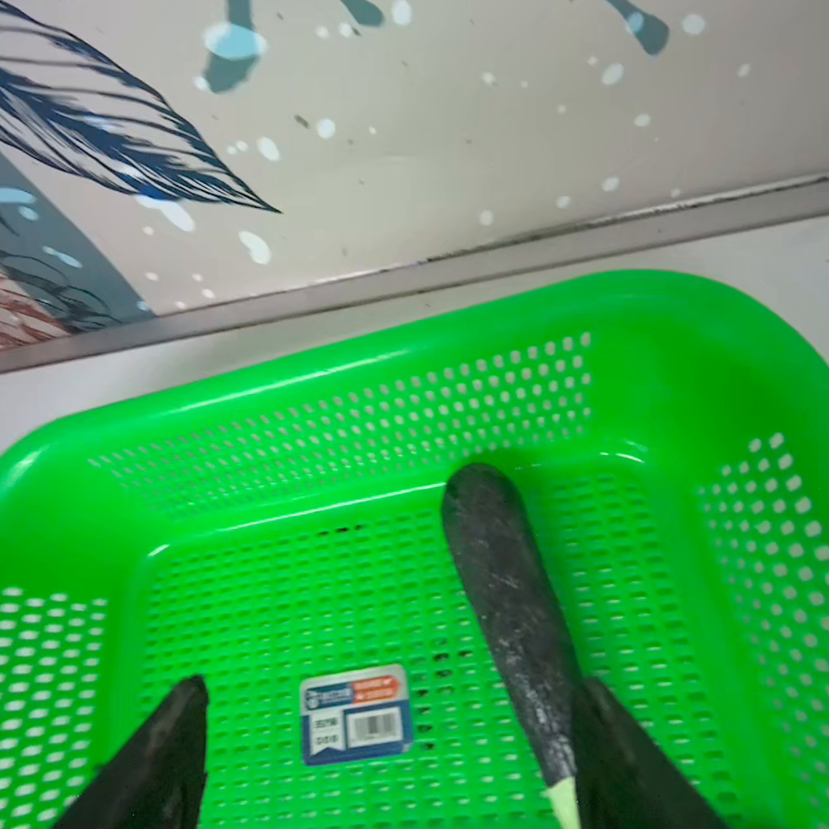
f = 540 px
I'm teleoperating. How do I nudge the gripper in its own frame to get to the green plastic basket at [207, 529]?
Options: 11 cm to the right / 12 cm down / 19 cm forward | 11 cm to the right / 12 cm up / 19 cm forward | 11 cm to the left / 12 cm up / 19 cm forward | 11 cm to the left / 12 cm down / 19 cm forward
11 cm to the left / 12 cm down / 19 cm forward
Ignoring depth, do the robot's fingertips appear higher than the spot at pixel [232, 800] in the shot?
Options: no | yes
yes
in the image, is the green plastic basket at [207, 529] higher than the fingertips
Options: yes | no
yes
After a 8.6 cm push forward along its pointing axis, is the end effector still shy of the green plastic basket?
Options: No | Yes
Yes
